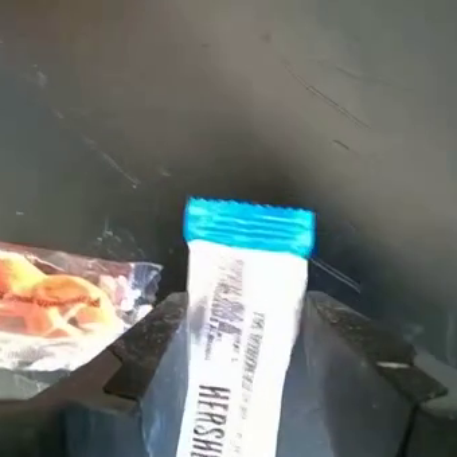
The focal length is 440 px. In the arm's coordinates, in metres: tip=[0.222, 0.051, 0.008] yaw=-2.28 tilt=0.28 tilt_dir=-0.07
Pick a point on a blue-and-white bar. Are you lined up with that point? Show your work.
Blue-and-white bar: pixel (250, 230)
Where the gripper would land: (249, 311)
Gap right in the image ~ 0.001 m
Gap up in the image ~ 0.021 m
Image right, in the arm's axes = (cos(yaw), sin(yaw)) = (cos(-2.28), sin(-2.28)) = (-0.651, -0.759)
Image up, in the arm's axes = (-sin(yaw), cos(yaw)) = (0.759, -0.651)
Move = gap right * image right + gap up * image up = 0.001 * (-0.651, -0.759) + 0.021 * (0.759, -0.651) = (0.015, -0.014) m
New position = tip + move = (0.222, 0.051) + (0.015, -0.014) = (0.237, 0.037) m
Distance to move = sqrt(0.015**2 + (-0.014)**2) = 0.021 m
Lined up (within 0.02 m)? 0.021 >= 0.02, so no
